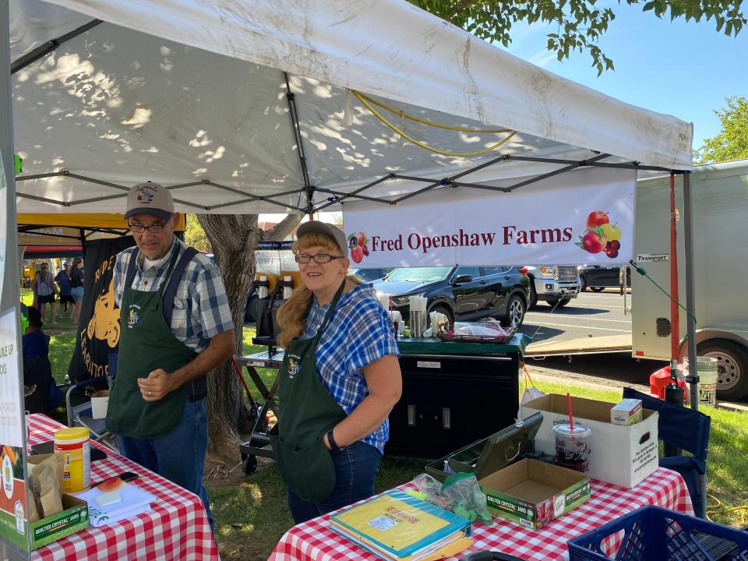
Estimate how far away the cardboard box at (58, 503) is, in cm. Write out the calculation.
Opposite edges: (45, 454), (49, 544)
True span: about 24.8 cm
Apparent span = sqrt((49 - 45)^2 + (544 - 454)^2) = 90 px
Focal length: about 540 px
Depth = focal length * true span / apparent span = 540 * 24.8 / 90 = 148.8 cm
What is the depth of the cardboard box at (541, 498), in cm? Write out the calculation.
Opposite edges: (479, 486), (590, 486)
True span: about 36.2 cm
Apparent span = 590 - 479 = 111 px
Depth = focal length * true span / apparent span = 540 * 36.2 / 111 = 176.1 cm
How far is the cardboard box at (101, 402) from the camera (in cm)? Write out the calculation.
Opposite edges: (100, 390), (97, 419)
True span: about 17.9 cm
Apparent span = sqrt((100 - 97)^2 + (419 - 390)^2) = 29 px
Depth = focal length * true span / apparent span = 540 * 17.9 / 29 = 333.3 cm
